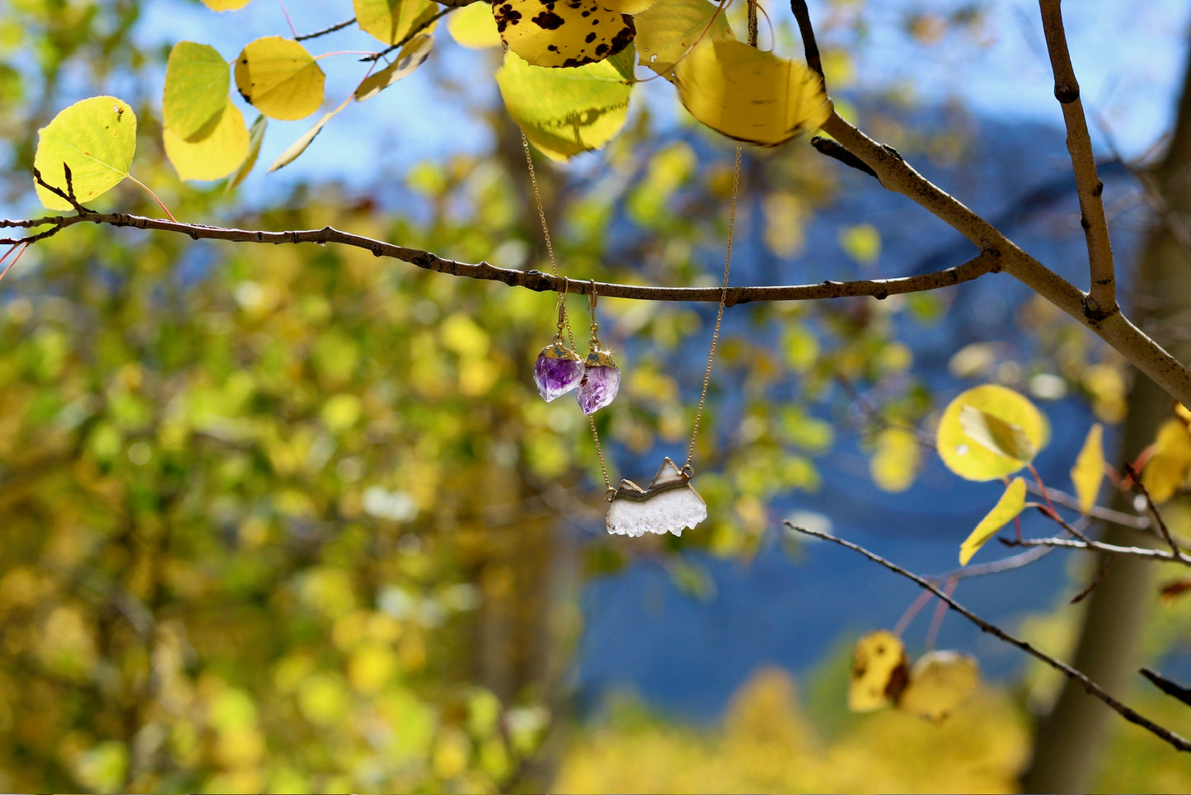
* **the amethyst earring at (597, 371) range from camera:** 37.8 cm
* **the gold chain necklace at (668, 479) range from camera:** 35.5 cm
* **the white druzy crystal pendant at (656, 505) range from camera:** 34.7 cm
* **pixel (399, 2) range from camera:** 31.8 cm
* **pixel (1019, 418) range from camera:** 37.8 cm
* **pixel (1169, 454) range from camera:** 40.2 cm
